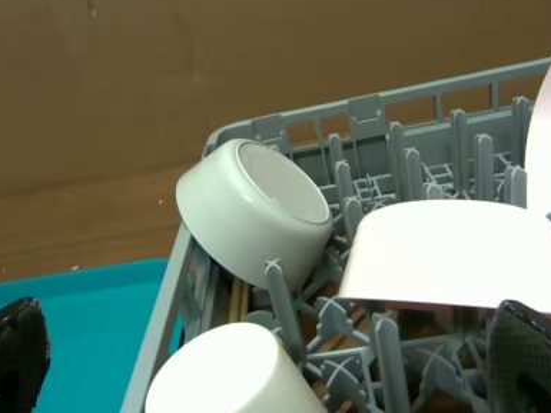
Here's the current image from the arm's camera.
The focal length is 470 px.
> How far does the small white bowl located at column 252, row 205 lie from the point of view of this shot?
I'd say 28.9 cm.
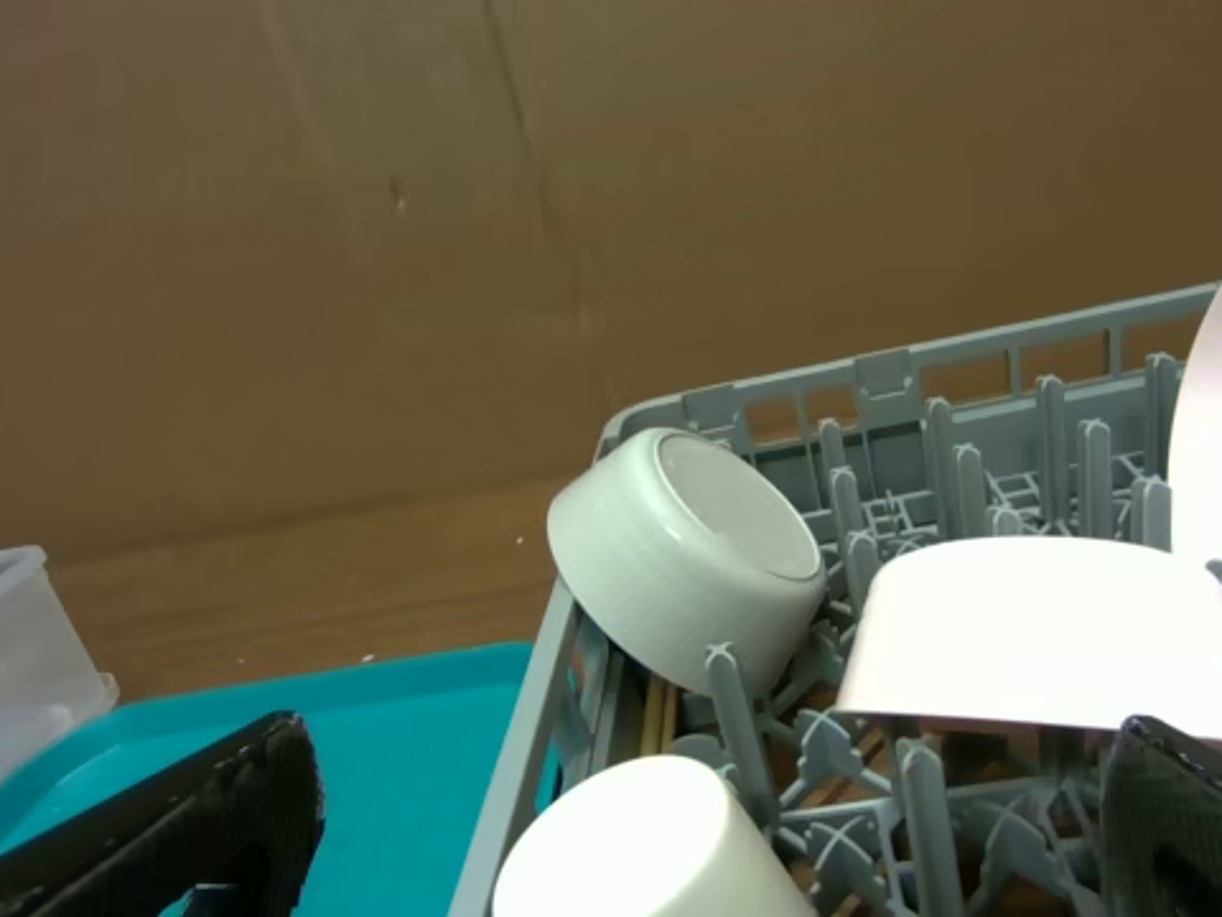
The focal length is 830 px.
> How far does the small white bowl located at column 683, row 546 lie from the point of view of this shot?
I'd say 28.8 cm.
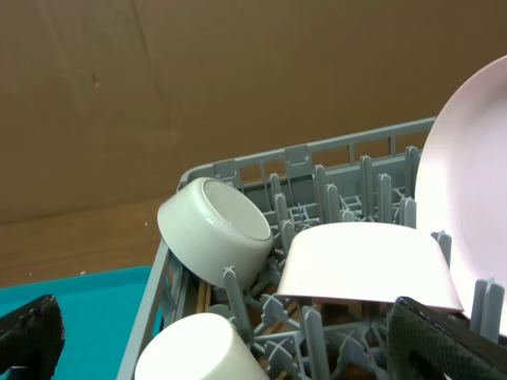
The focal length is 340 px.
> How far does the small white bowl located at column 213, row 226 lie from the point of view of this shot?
I'd say 28.8 cm.
